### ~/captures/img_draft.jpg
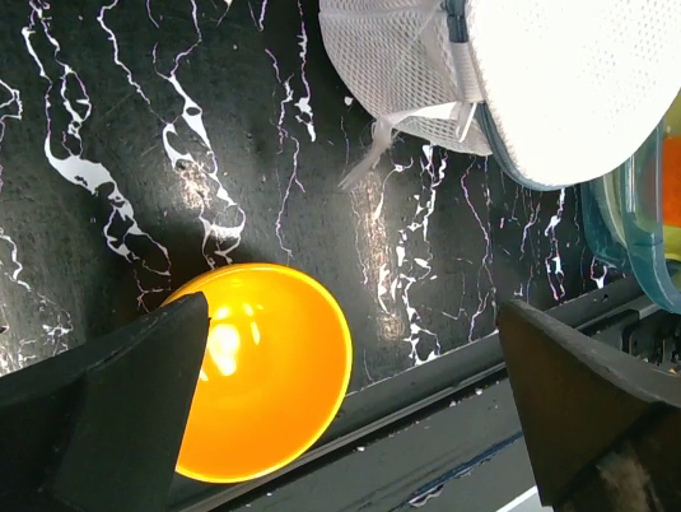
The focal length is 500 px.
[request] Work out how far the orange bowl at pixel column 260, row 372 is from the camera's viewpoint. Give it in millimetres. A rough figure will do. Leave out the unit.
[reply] 287
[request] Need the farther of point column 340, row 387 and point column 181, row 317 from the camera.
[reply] point column 340, row 387
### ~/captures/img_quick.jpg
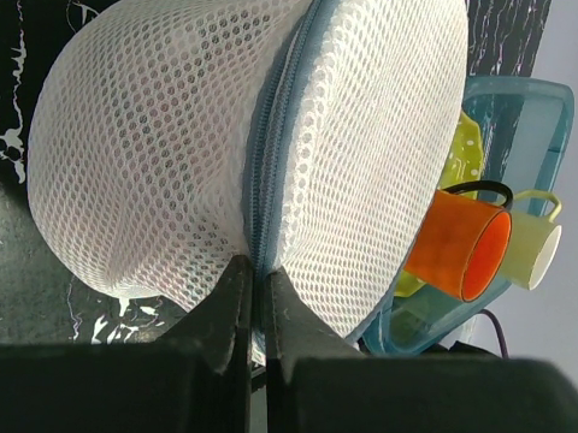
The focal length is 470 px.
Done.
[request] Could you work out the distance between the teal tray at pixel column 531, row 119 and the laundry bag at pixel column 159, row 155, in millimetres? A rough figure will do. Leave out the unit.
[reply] 605
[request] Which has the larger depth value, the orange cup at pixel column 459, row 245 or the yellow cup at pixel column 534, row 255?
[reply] yellow cup
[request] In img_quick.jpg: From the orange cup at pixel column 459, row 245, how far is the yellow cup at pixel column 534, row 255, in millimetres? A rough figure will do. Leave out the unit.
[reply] 180
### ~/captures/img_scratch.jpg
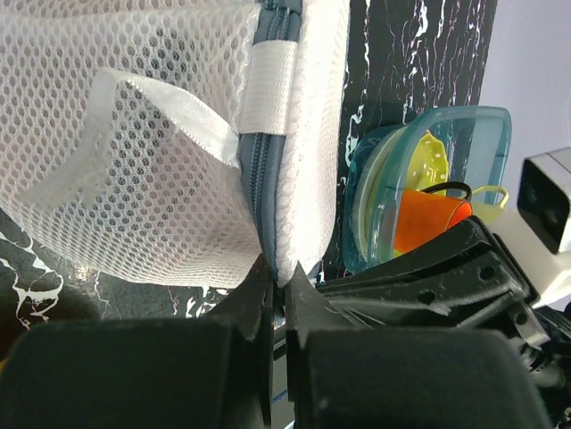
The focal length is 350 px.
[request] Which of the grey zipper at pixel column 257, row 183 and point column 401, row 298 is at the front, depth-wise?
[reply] grey zipper at pixel column 257, row 183
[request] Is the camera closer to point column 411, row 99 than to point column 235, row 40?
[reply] No.
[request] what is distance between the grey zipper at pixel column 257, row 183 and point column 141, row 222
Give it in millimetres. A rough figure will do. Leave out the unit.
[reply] 60
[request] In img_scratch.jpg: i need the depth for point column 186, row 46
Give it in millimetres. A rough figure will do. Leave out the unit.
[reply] 109
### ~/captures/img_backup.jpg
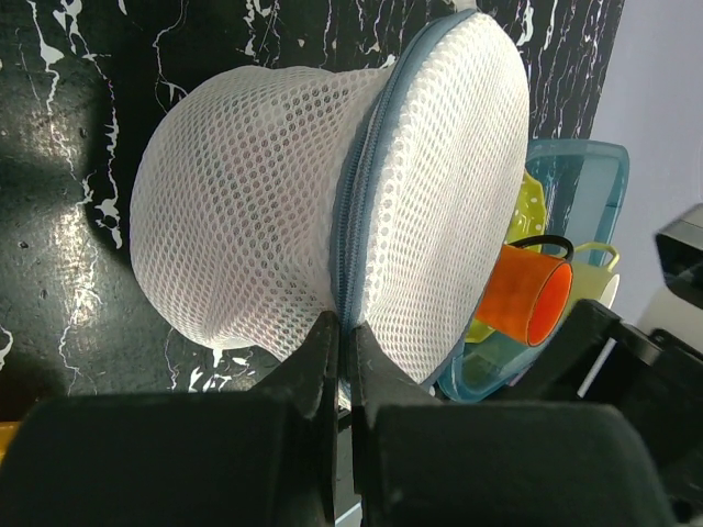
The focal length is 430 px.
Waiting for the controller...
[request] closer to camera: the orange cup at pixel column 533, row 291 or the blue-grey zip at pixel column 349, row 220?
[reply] blue-grey zip
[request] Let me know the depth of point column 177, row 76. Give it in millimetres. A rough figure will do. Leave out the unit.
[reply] 219
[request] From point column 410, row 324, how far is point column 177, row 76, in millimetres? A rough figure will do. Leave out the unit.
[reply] 172
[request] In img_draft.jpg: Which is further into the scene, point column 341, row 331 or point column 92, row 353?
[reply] point column 341, row 331
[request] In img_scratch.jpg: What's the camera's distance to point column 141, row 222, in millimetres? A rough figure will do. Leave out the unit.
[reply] 136
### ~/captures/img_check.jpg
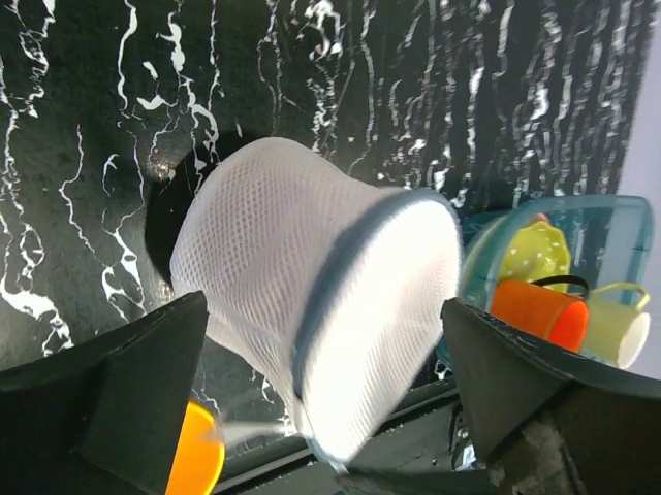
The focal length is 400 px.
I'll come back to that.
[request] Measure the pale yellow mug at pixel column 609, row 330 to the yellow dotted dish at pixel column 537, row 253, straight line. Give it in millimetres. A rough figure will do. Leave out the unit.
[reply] 141
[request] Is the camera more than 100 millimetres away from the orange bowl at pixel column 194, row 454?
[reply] Yes.
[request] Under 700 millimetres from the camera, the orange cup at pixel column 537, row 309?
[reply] Yes.
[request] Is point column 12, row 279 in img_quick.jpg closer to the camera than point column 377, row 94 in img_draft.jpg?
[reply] Yes.
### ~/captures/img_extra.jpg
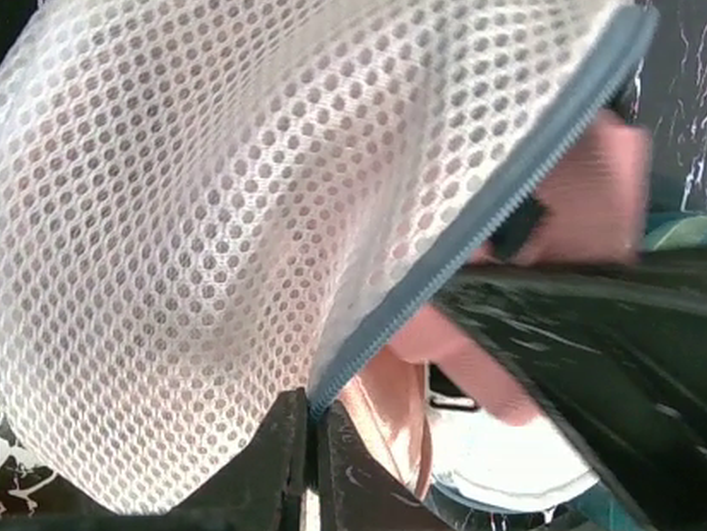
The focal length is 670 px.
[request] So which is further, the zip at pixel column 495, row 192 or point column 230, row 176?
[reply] point column 230, row 176
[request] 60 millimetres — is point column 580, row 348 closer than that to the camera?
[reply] No.
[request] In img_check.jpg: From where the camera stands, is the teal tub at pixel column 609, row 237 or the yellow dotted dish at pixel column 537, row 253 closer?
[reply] yellow dotted dish
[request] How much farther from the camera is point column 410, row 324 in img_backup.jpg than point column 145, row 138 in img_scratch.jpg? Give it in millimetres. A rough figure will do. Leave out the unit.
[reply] 61
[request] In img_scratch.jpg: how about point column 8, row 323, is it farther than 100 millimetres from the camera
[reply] Yes.
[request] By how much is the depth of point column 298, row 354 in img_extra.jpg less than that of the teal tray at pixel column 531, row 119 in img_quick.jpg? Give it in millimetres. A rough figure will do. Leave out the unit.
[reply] 484
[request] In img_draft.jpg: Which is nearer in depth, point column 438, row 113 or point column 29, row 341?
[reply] point column 438, row 113
